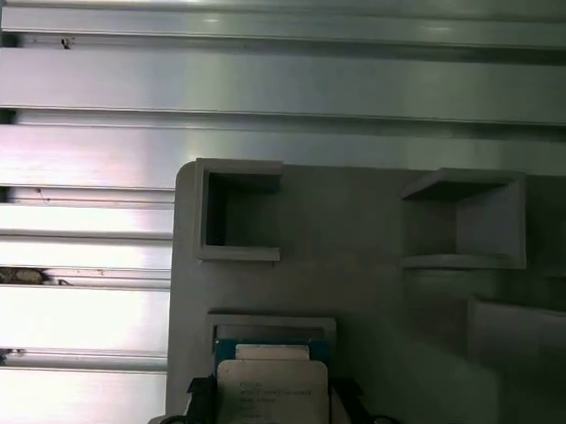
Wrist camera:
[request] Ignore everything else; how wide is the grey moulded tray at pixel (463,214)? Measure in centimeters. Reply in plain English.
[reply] A gripper closing on the grey moulded tray at pixel (463,214) needs an opening of about 5 cm.
